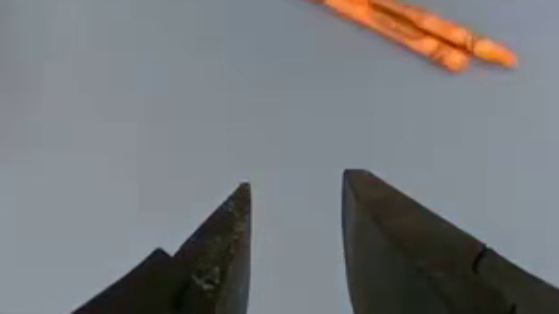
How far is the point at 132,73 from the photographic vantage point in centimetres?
26.7

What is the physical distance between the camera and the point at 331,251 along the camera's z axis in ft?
0.810

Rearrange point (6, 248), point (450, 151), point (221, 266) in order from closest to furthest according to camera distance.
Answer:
1. point (221, 266)
2. point (6, 248)
3. point (450, 151)

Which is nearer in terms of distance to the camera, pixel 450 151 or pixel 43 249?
pixel 43 249

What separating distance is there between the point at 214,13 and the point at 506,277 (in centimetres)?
23.0

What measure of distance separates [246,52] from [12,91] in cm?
10.8

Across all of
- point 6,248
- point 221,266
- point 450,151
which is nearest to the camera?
point 221,266

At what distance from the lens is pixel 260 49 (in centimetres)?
27.4

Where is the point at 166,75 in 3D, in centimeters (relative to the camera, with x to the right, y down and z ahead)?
(-5.2, -3.7, 26.8)

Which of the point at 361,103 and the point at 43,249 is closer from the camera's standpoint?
the point at 43,249

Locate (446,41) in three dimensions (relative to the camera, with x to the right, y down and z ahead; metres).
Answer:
(0.075, -0.053, 0.276)

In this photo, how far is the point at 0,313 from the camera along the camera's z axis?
233mm

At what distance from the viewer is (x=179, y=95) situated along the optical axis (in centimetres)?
26.5

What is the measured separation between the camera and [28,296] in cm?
23.6

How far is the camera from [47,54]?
0.881 ft

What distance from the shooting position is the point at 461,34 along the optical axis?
0.273 metres

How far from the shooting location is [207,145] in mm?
258

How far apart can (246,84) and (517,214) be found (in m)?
0.124

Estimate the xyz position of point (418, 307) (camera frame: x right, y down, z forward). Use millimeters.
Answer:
(16, 17, 72)

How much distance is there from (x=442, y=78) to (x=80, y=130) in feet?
0.531

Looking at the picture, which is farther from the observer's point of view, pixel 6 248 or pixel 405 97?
pixel 405 97

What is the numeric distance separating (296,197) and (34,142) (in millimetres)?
116

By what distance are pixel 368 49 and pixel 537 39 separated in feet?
0.253
